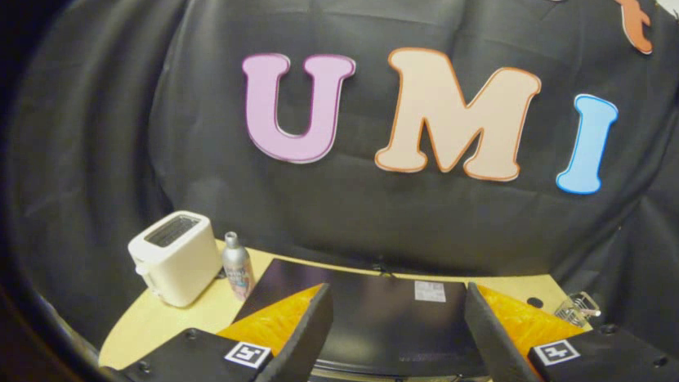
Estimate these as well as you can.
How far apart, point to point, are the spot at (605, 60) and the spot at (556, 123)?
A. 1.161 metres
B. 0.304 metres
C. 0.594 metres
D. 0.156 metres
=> B.
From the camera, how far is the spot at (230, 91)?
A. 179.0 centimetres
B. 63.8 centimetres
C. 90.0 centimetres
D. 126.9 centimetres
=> B.
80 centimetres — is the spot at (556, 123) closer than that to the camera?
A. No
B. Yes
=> B.
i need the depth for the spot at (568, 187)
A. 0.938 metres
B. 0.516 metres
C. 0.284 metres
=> B.
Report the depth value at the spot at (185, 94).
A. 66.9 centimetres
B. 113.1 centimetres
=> A.
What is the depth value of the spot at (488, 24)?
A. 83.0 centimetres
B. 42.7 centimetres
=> B.
